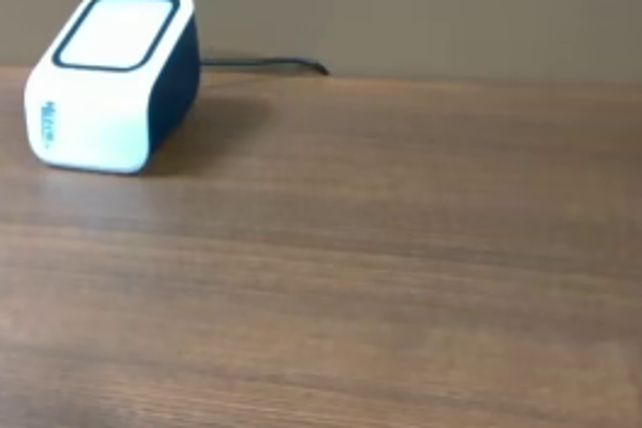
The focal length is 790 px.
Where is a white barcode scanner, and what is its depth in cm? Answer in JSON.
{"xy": [115, 76], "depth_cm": 50.1}
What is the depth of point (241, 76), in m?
0.65
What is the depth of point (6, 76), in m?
0.67
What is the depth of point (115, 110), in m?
0.49
